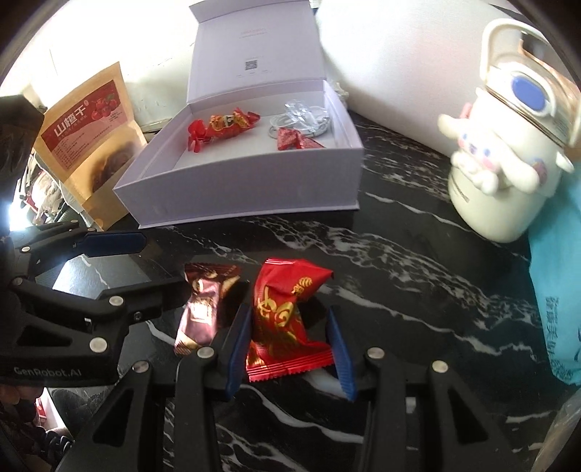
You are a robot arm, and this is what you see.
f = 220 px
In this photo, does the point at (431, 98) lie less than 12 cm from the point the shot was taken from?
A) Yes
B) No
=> B
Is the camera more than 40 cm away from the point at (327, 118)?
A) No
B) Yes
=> A
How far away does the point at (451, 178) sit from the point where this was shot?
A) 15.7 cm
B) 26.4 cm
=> A
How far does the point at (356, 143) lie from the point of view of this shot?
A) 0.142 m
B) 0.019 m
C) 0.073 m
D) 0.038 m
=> A
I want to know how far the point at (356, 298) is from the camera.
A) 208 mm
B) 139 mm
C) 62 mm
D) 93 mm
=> B
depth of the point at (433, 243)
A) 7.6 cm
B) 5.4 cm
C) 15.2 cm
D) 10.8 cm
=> C
